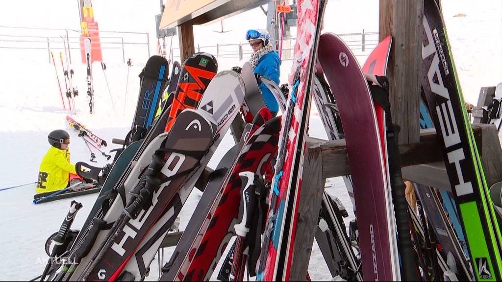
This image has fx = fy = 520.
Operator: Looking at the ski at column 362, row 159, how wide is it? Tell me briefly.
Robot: Best guess: 0.11 meters.
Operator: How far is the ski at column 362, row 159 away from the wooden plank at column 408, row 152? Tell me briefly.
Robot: Approximately 0.26 meters.
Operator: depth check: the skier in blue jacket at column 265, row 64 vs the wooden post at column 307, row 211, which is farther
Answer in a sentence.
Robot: The more distant is the skier in blue jacket.
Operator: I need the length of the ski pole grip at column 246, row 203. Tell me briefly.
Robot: 0.21 meters.
